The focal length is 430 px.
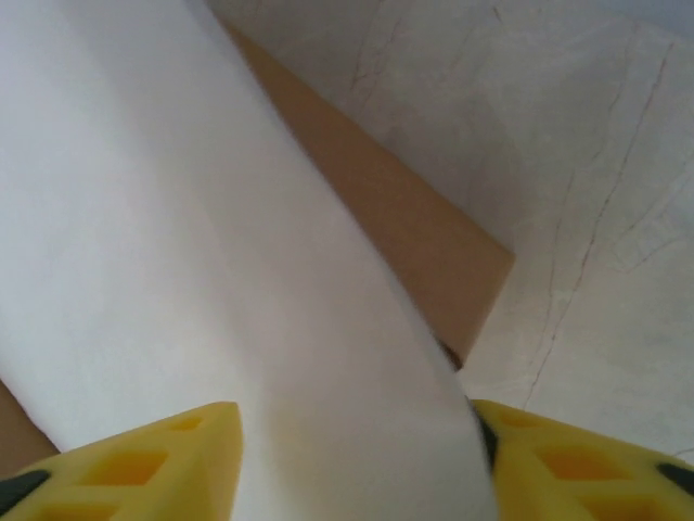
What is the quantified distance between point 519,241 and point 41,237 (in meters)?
0.154

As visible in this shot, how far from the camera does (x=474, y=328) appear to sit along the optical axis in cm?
7.2

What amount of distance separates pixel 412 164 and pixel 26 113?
0.117 m

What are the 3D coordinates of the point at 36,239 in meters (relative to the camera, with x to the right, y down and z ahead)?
(-0.108, -0.008, 0.149)

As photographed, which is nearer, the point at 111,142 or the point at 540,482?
the point at 540,482

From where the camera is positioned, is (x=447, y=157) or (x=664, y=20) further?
(x=447, y=157)

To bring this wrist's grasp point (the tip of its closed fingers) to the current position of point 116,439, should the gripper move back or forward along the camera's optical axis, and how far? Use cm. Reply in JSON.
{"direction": "back", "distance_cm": 2.0}

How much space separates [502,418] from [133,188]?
0.104 meters

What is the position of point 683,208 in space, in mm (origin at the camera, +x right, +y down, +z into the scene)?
(73, -11, 90)

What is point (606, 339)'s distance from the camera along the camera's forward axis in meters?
0.105

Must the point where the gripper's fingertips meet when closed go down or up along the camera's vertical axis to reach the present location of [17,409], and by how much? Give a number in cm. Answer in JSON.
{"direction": "down", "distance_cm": 3.7}

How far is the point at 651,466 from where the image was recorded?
0.062 m

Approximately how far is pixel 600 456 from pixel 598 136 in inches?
2.62

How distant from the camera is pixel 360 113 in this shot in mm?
119

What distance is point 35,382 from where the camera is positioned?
188 millimetres

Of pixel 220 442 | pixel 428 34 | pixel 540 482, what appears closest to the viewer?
pixel 540 482

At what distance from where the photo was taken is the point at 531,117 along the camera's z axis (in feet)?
0.325

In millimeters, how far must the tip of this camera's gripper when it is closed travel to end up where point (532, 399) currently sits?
58

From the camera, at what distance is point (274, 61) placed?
0.123 meters

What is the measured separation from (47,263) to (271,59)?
0.107 m

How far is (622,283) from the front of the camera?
10.0 centimetres

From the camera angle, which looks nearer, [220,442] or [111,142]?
[220,442]

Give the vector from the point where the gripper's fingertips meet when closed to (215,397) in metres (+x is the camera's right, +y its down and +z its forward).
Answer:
(-0.037, 0.003, 0.026)

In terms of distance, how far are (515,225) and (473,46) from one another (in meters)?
0.044

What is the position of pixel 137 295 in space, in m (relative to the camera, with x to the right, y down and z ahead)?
(-0.062, 0.010, 0.128)

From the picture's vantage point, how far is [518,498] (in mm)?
62

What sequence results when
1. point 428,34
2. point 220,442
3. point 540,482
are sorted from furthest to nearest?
point 428,34 → point 220,442 → point 540,482
